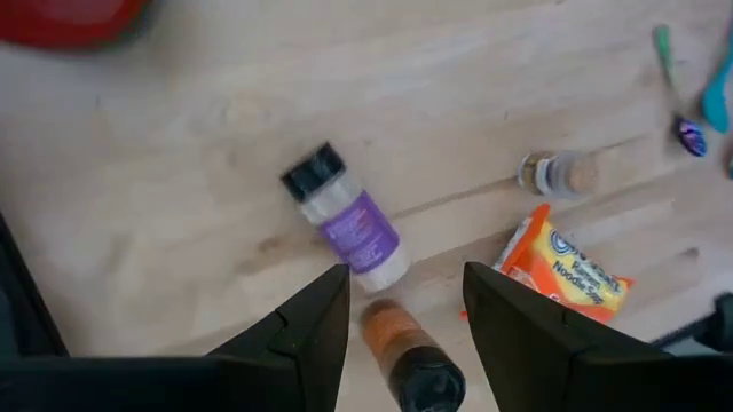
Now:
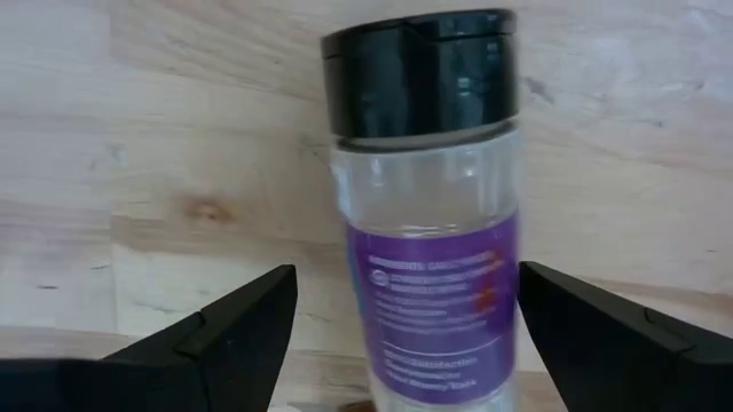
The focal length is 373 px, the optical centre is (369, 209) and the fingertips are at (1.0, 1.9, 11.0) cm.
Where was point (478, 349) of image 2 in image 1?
[375, 240]
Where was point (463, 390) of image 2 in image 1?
[379, 257]
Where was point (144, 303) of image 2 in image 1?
[260, 296]
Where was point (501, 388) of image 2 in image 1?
[397, 249]
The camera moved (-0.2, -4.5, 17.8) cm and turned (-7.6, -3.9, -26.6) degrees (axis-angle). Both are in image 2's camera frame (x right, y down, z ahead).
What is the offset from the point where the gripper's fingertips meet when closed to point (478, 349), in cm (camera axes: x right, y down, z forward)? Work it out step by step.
Match in image 1: (375, 240)
Lens distortion: small
With the camera's turn undone = (375, 240) rotated by (7.6, 3.9, 26.6) degrees = (396, 197)
Shift in y = 197 - 349 = -152 px
Pixels from centre = 197 - 209 = -12 px
Depth = (focal length × move down - pixels from centre × move ahead) / shift = (373 × (-4.5) - (-12) × 17.8) / (-152) = (-1678.5 - (-213.6)) / (-152) = -1464.9 / (-152) = 9.6 cm
Right of the camera = (x - centre x) × depth / focal length = (478 - 369) × 9.6 / 373 = 2.8 cm
Down from the camera = (y - centre y) × depth / focal length = (349 - 209) × 9.6 / 373 = 3.6 cm
Offset = (right, down, depth) - fingertips = (2.8, 3.6, 9.6) - (1.0, 1.9, 11.0) = (1.8, 1.7, -1.4) cm
Between the fingers? maybe
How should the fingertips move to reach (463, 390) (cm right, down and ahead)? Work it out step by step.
Match in image 1: (379, 257)
Lens distortion: small
With the camera's turn undone = (379, 257) rotated by (7.6, 3.9, 26.6) degrees = (392, 214)
Shift in y = 214 - 390 = -176 px
Pixels from centre = 214 - 209 = 5 px
Depth = (focal length × move down - pixels from centre × move ahead) / shift = (373 × (-4.5) - 5 × 17.8) / (-176) = (-1678.5 - 89) / (-176) = -1767.5 / (-176) = 10.0 cm
Right of the camera = (x - centre x) × depth / focal length = (463 - 369) × 10.0 / 373 = 2.5 cm
Down from the camera = (y - centre y) × depth / focal length = (390 - 209) × 10.0 / 373 = 4.9 cm
Offset = (right, down, depth) - fingertips = (2.5, 4.9, 10.0) - (1.0, 1.9, 11.0) = (1.5, 3.0, -1.0) cm
Between the fingers? no
